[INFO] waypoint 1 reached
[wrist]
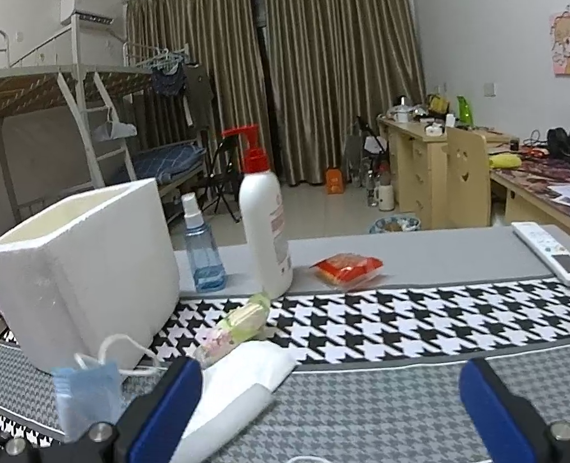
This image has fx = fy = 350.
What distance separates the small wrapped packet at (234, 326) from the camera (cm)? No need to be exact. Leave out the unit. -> 31
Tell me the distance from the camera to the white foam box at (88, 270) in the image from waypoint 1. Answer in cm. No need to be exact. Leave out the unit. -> 27
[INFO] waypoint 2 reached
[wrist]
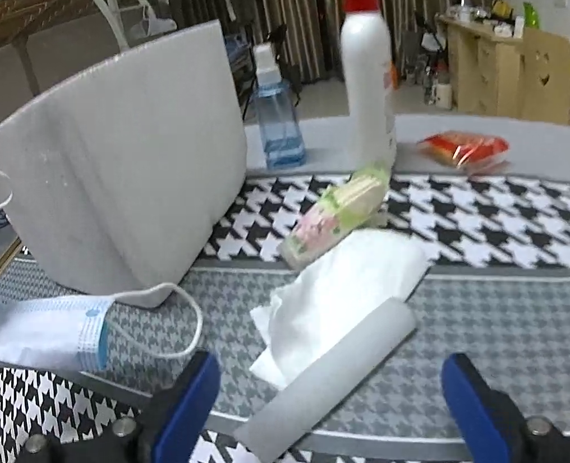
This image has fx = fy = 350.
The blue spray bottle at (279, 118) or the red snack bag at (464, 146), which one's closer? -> red snack bag
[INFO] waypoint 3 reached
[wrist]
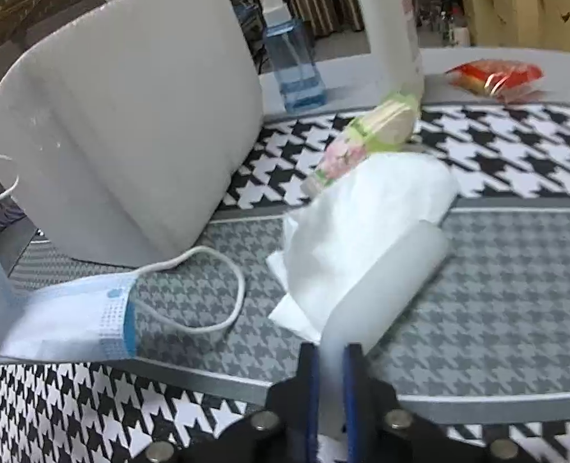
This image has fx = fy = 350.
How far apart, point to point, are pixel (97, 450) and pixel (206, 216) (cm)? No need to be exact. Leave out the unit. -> 17
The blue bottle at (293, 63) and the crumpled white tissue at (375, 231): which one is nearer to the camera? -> crumpled white tissue
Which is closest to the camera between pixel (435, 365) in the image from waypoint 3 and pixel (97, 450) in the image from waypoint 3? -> pixel (435, 365) in the image from waypoint 3
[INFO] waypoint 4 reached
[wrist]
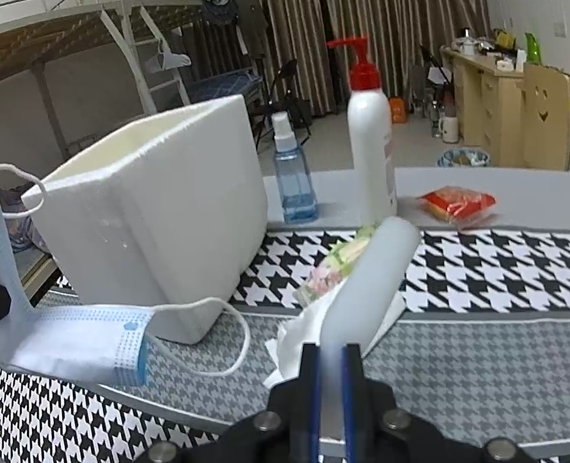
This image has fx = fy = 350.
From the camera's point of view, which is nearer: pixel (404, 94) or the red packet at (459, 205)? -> red packet at (459, 205)
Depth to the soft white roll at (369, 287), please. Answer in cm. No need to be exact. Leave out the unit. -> 14
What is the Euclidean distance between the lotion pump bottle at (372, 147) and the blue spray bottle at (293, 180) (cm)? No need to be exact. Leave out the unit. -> 11
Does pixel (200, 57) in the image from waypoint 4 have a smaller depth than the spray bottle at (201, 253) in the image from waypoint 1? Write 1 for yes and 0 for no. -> 0
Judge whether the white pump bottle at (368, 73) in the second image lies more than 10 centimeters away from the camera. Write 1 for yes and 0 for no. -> 1
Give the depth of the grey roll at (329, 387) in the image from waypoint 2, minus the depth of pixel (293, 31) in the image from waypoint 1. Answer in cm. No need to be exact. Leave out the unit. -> -319
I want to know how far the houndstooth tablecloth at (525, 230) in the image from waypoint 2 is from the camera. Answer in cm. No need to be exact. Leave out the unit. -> 21
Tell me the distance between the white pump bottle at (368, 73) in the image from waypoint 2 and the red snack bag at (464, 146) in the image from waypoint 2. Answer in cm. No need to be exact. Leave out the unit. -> 11
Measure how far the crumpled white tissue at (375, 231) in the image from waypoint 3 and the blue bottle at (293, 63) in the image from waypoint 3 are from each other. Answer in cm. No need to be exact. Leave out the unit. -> 20
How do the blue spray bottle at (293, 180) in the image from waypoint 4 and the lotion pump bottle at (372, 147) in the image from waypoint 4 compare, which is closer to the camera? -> lotion pump bottle
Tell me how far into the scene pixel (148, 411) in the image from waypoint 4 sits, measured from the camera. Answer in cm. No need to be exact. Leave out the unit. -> 23
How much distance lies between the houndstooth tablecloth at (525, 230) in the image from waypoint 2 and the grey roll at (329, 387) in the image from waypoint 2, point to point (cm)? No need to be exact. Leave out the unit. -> 19
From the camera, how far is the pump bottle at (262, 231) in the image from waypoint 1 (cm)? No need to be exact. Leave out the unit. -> 37
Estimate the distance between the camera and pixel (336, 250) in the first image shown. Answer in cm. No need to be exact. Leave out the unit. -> 50
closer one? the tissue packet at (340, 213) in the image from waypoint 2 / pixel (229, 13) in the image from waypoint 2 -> tissue packet at (340, 213) in the image from waypoint 2
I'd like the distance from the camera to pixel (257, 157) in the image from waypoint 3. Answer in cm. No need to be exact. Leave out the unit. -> 28
